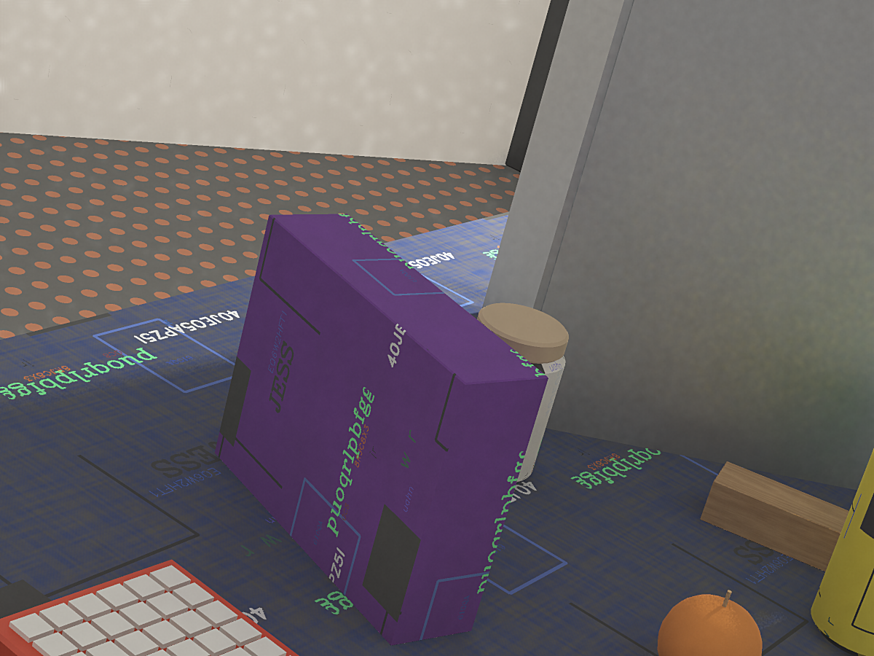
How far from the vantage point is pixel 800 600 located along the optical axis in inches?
47.39

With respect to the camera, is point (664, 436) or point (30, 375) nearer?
point (30, 375)

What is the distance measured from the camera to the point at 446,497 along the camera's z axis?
1.005m

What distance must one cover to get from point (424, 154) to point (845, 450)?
9.064ft

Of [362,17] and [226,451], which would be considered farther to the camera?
[362,17]

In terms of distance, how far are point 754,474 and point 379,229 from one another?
2381 millimetres

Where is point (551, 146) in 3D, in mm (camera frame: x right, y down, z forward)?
(84, -133, 1357)

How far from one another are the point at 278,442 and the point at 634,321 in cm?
31.0

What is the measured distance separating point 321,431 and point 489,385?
14.3 cm

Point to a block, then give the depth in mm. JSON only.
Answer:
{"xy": [774, 515], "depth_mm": 1249}

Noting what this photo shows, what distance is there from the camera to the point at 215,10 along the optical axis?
3675 mm

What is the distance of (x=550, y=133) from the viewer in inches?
53.90

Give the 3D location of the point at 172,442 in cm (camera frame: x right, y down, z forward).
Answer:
(-17.0, 7.3, 118.6)

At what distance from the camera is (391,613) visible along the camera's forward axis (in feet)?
3.397

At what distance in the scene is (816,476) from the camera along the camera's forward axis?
1371 millimetres

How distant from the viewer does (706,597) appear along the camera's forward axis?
1066mm

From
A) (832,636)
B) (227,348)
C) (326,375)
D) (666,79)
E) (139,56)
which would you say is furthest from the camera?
(139,56)

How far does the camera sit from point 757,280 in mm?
1302
